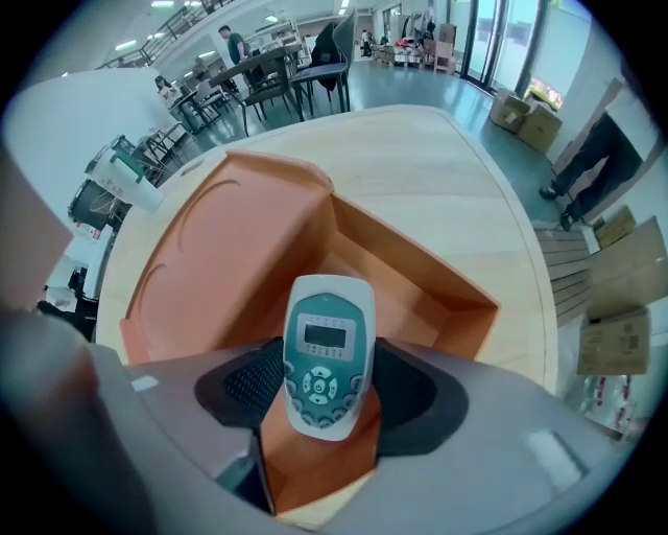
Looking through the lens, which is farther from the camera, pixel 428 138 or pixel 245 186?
pixel 428 138

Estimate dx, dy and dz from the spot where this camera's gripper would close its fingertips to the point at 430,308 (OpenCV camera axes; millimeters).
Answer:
(99, -12, 25)

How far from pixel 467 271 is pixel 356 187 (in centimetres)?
15.9

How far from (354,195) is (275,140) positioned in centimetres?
23.7

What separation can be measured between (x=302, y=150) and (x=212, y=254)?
231 mm

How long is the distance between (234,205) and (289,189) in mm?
51

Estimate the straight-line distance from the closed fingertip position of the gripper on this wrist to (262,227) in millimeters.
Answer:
90

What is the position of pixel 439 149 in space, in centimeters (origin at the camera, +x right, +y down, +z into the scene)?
(17.4, -18.4, 19.3)

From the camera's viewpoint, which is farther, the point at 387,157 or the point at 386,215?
the point at 387,157

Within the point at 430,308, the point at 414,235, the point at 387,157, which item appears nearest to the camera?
the point at 430,308

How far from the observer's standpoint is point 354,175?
19.6cm

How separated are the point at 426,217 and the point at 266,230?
16.3cm

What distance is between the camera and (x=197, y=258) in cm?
10.8

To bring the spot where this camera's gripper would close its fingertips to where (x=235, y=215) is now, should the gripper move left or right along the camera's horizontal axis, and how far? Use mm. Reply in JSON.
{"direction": "left", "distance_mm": 71}

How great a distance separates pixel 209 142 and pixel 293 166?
9.324 ft

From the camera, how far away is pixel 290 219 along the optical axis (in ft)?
0.34

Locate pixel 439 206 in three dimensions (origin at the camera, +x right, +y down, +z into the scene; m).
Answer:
(0.128, -0.069, 0.160)

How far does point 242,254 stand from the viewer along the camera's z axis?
0.10 metres

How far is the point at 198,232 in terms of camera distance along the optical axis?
11.6 cm

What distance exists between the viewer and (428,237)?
151mm

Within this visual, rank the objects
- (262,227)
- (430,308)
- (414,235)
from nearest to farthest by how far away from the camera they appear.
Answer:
(262,227), (430,308), (414,235)

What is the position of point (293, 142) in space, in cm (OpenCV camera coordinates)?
(-7.1, -22.8, 25.1)

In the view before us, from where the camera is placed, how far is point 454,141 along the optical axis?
0.643ft

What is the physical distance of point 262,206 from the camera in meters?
0.11

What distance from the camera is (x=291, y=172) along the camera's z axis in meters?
0.11

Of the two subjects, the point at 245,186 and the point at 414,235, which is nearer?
the point at 245,186
